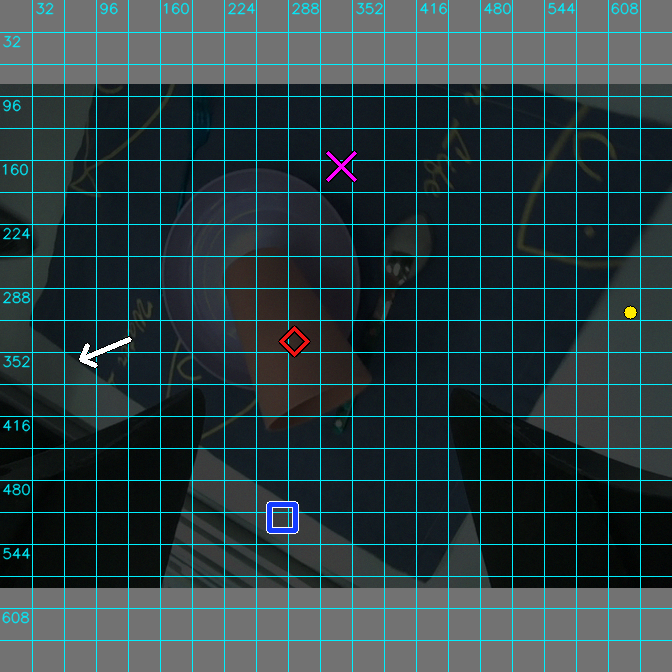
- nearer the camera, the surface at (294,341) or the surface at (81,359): The surface at (294,341).
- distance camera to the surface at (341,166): 0.36 metres.
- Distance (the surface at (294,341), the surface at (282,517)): 0.23 metres.
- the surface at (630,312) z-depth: 0.30 metres.
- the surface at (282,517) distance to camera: 0.42 metres.
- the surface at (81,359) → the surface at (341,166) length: 0.38 metres.
